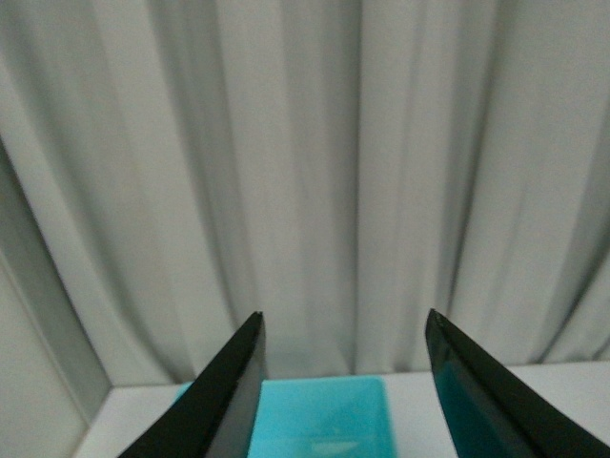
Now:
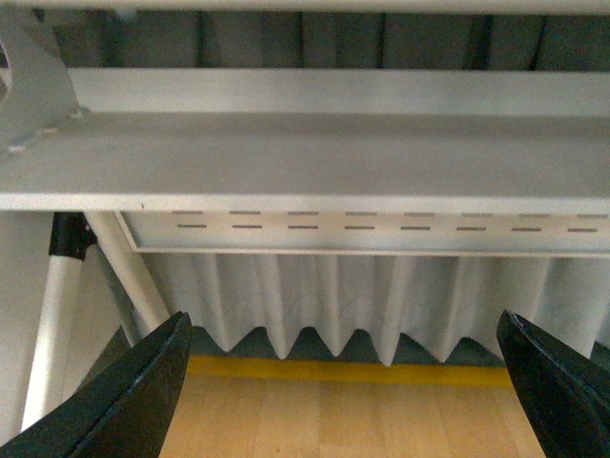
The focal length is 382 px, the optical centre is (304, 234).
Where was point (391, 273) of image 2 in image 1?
hidden
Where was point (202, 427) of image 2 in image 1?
out of view
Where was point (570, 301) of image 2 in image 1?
out of view
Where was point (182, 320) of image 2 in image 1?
on the gripper
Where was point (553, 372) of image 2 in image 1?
on the gripper
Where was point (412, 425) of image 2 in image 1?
out of view
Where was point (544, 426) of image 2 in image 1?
on the gripper
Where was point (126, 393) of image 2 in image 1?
on the gripper
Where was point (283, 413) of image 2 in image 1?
out of view
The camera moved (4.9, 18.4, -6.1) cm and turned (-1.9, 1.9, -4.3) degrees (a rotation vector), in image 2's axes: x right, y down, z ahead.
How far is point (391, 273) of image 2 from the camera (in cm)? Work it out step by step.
Same point in image 1: hidden, so can't triangulate
Depth by eye ≈ 74.5 cm
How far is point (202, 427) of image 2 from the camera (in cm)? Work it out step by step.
Same point in image 1: out of view, so can't triangulate
Depth by eye ≈ 69.5 cm
